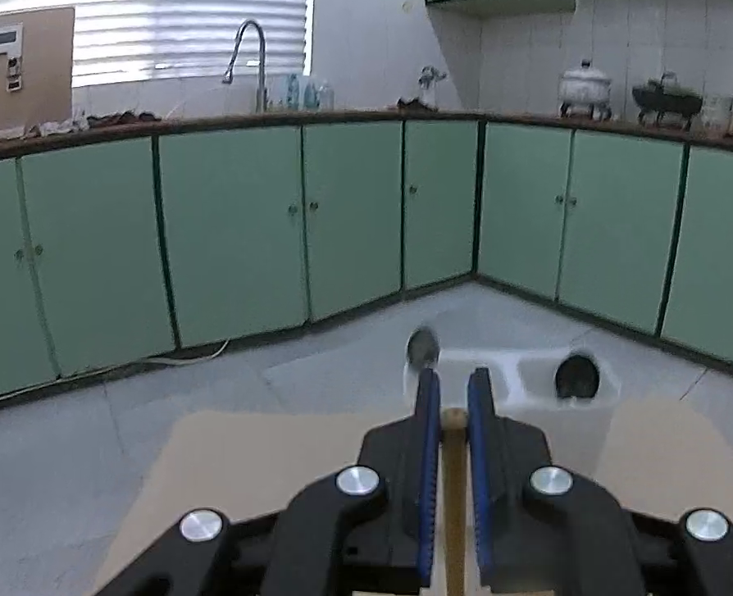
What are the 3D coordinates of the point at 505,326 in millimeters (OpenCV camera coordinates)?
(533, 114, 1894)

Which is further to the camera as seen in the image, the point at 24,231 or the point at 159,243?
the point at 159,243

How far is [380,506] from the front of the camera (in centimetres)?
8.0

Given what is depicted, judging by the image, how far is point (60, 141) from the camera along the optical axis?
120.5 cm

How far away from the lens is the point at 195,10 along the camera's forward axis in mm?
1760

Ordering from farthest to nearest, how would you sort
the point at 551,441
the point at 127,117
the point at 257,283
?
the point at 257,283 → the point at 127,117 → the point at 551,441

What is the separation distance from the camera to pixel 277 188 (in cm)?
163.0

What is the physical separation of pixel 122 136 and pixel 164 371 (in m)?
0.761

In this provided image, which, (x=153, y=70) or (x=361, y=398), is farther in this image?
(x=153, y=70)

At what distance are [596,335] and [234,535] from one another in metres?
1.927

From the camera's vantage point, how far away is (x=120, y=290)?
4.744ft

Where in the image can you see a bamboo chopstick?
(453, 546)

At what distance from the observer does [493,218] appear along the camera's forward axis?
2.174m

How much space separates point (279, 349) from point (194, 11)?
1404mm

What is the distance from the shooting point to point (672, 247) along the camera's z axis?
1.485 metres

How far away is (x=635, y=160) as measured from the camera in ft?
4.997

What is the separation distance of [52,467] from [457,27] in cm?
276.0

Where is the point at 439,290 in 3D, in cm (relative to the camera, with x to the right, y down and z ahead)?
(33.2, -3.3, 227.3)
